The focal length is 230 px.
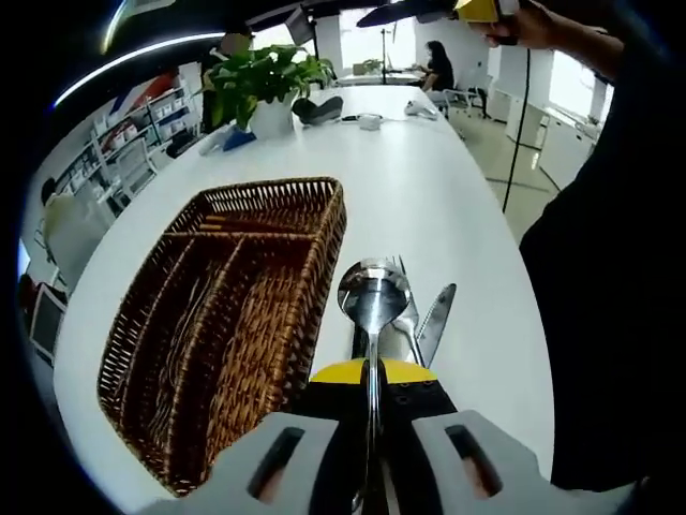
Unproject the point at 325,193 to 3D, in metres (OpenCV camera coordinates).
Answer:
(-0.048, -0.085, 0.267)

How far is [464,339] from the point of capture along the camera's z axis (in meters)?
0.173

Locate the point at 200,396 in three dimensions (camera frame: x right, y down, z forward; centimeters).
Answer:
(-13.9, 11.5, 12.7)

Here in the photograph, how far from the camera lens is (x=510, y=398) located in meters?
0.132

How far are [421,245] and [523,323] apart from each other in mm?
140

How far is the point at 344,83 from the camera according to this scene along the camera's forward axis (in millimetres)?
2411

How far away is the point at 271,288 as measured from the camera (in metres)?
0.212

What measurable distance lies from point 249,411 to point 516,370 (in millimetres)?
228

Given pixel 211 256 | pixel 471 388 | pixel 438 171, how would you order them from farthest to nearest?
pixel 438 171 → pixel 211 256 → pixel 471 388

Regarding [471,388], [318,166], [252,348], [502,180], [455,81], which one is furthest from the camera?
[455,81]

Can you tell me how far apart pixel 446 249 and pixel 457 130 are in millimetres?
3095

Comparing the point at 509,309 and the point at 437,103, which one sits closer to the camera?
the point at 509,309

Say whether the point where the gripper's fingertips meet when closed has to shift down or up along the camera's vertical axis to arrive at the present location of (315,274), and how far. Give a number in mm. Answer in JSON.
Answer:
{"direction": "up", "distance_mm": 41}

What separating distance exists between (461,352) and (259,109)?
0.719m

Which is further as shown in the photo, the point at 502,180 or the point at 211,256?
the point at 502,180

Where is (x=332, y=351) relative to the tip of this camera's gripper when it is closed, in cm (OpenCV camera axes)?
(-2.3, 2.4, 5.1)

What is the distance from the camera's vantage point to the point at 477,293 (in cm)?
20.0

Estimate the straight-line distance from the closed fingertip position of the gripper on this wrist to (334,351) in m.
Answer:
0.060

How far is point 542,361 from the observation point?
0.145 m

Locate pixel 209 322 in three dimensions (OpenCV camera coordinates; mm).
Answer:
(-132, 51, 154)

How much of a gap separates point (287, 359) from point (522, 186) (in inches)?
87.62

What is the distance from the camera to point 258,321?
0.620 feet

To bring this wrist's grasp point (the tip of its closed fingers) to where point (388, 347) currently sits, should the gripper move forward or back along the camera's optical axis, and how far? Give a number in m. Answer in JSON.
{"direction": "forward", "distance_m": 0.051}

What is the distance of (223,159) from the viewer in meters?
0.508

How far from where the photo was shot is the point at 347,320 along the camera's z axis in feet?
0.633

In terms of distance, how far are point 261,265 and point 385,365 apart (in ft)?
0.594

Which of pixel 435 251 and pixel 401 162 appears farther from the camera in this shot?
pixel 401 162
